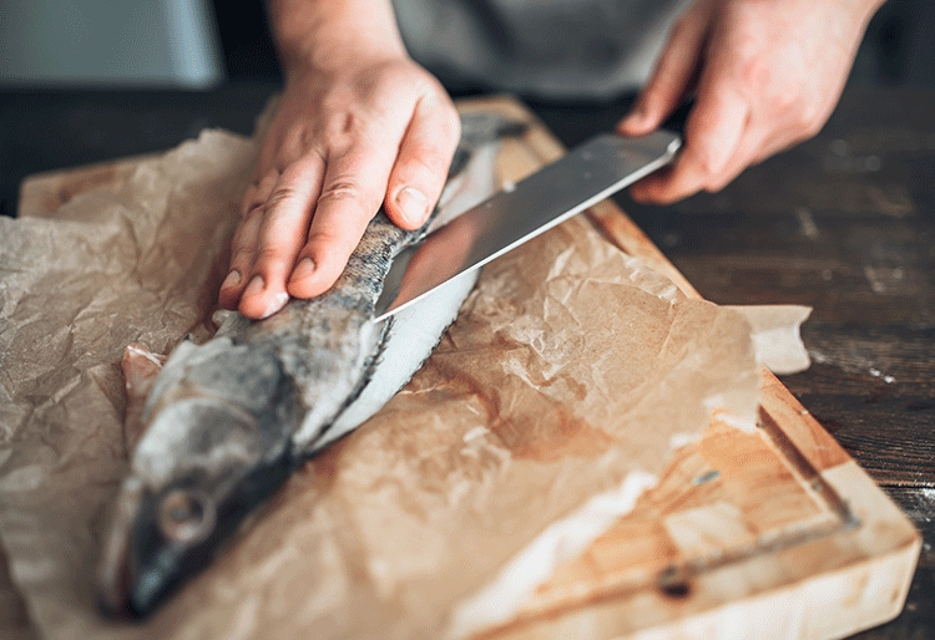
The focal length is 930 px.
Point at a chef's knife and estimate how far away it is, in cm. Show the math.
Location: (524, 212)
Edges: (377, 301), (671, 132)
Size in pixels = √((671 - 377)² + (301 - 132)²) = 339 px
Real size ≈ 17.0 cm
Distance = focal length × real size / size in pixels = 930 × 17.0 / 339 = 46.6 cm
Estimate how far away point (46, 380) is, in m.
0.407
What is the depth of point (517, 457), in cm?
36.5
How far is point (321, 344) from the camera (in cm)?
37.9
